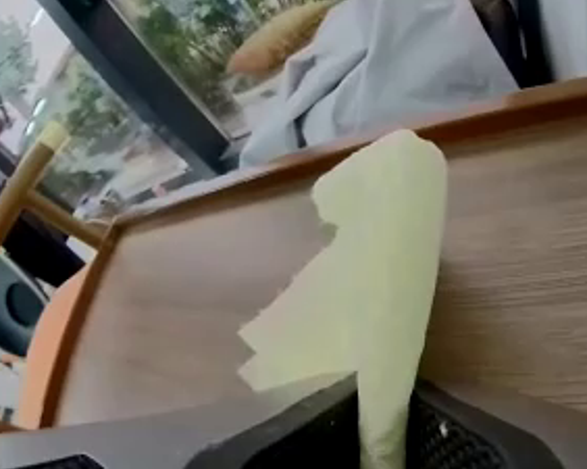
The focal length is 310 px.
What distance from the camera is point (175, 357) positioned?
0.195 meters

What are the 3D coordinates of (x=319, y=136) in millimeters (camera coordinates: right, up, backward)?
(33, 138, -431)

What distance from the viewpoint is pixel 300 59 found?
1.814ft

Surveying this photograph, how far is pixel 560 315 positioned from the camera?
2.97 inches

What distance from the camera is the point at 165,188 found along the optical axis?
47.04 inches

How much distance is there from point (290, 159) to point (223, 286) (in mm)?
88

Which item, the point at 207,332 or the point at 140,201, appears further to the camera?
the point at 140,201

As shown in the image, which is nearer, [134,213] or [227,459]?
[227,459]

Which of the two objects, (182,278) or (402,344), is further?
(182,278)

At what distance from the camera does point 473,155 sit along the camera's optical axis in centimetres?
12.5

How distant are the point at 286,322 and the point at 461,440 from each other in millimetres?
97

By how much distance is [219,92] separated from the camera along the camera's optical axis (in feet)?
3.215

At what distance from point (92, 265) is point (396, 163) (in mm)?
376

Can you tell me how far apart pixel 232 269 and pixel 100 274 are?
23.9 cm

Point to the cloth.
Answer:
(365, 272)

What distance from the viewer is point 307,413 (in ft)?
0.260

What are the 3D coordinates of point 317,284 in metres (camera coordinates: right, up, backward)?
(0.010, -0.023, -0.142)

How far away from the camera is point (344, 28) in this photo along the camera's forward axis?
1.538ft
